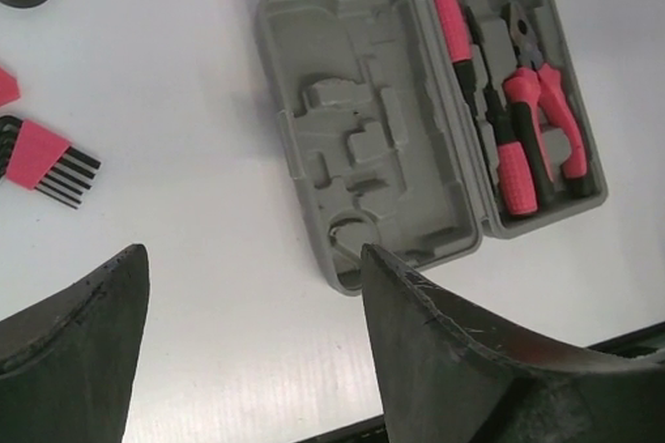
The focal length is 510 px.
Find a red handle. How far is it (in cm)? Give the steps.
Location: (551, 101)
Opposite edges: (542, 66), (580, 176)
Apparent size = sqrt((580 - 542)^2 + (176 - 66)^2) = 116 px
Actual size ≈ 9.0 cm
Depth = focal length * actual size / apparent size = 510 * 9.0 / 116 = 39.6 cm
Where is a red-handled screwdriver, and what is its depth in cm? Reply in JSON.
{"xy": [514, 173], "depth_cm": 37.1}
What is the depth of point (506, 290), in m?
0.388
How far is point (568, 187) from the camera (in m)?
0.405
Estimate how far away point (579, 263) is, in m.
0.414
